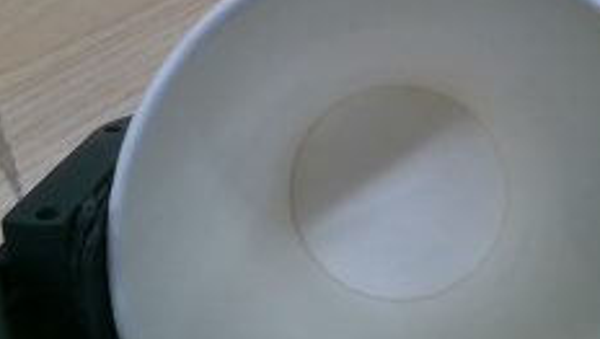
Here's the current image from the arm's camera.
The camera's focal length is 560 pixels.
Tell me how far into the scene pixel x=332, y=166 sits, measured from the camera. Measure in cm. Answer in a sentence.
Pixel x=332, y=166 has a depth from the camera of 13.3 centimeters.
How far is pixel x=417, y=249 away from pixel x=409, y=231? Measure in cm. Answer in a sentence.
The distance of pixel x=417, y=249 from pixel x=409, y=231 is about 0.4 centimeters.
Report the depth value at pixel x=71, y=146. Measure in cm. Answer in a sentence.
Pixel x=71, y=146 appears at a camera distance of 15.5 centimeters.
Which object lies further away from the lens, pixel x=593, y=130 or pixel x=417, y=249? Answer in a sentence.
Depth comparison of pixel x=593, y=130 and pixel x=417, y=249: the farther is pixel x=417, y=249.
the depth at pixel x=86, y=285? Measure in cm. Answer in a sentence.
From the viewpoint of this photo, pixel x=86, y=285 is 7.2 centimeters away.
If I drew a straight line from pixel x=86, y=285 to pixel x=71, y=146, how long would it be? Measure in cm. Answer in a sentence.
A string stretched from pixel x=86, y=285 to pixel x=71, y=146 would measure 9.3 centimeters.
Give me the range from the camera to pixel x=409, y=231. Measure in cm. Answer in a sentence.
From the viewpoint of this photo, pixel x=409, y=231 is 12.9 centimeters away.
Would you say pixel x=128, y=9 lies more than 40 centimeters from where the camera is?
nope
